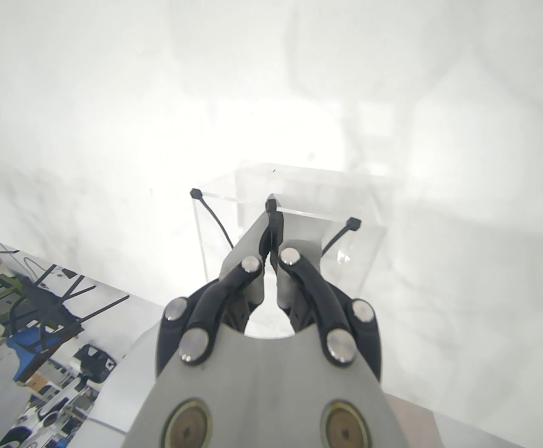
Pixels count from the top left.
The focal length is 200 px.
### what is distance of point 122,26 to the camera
Approx. 11.0 cm

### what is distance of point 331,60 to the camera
Approx. 9.0 cm

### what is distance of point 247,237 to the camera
Approx. 10.5 cm

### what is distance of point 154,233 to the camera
Approx. 19.0 cm

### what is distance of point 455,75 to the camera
Approx. 7.9 cm

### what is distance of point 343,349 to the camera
Approx. 5.3 cm

